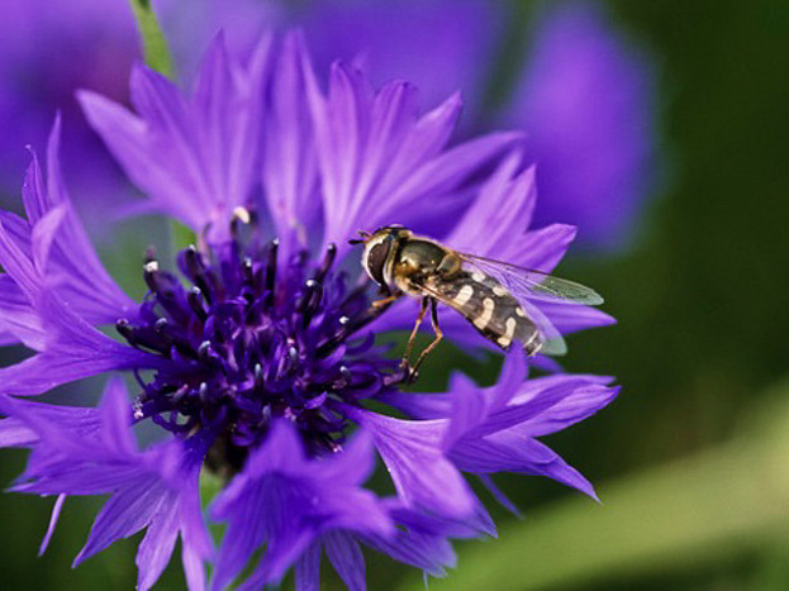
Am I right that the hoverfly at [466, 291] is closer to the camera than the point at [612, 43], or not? Yes.
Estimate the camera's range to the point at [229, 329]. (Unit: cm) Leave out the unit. 9.0
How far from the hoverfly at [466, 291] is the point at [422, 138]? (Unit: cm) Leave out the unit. 0.9
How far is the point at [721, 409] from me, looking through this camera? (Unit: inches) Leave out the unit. 4.8
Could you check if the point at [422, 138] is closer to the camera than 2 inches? No.
